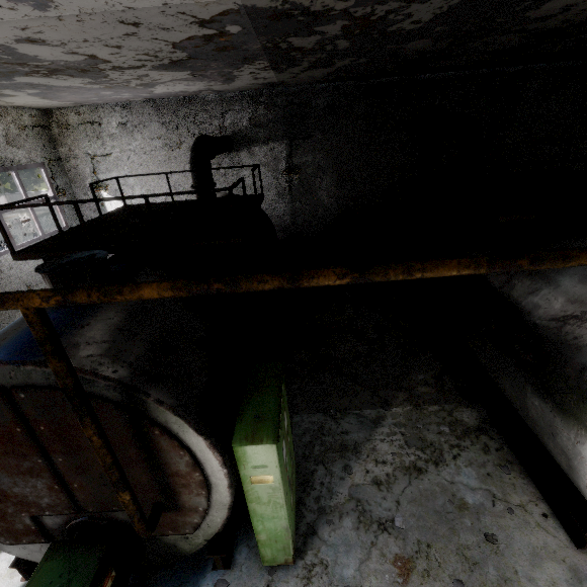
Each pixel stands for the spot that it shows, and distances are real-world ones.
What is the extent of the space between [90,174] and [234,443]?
555 inches

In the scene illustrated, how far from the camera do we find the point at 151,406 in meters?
3.27

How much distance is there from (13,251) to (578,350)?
8187 millimetres

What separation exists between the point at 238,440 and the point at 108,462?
119 cm

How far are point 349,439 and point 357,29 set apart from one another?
24.4 feet

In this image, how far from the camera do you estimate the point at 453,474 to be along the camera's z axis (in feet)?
17.9

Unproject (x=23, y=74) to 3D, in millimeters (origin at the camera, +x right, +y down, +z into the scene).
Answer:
(-5560, -4545, 6777)

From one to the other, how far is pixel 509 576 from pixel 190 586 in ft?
13.8

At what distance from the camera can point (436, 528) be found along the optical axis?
4.78 metres

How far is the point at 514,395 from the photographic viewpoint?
198 inches

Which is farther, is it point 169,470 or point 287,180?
point 287,180

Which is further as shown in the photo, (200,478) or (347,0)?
(347,0)

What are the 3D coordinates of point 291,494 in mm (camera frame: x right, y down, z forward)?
(-8, 2836, 4676)

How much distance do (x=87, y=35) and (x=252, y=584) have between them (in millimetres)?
8063

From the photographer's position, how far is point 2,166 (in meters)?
10.6

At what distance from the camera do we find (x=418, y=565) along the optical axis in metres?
4.43

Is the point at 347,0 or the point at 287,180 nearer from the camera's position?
the point at 347,0

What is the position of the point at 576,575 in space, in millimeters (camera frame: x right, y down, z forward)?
(3637, 3607, 4130)

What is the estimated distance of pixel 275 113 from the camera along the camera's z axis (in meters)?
12.2

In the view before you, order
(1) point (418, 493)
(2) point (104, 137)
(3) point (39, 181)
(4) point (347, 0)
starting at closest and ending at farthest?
(4) point (347, 0) < (1) point (418, 493) < (2) point (104, 137) < (3) point (39, 181)

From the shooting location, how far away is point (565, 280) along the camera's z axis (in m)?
4.38

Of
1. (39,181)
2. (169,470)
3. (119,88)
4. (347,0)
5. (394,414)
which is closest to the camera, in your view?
(169,470)

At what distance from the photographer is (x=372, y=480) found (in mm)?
5518
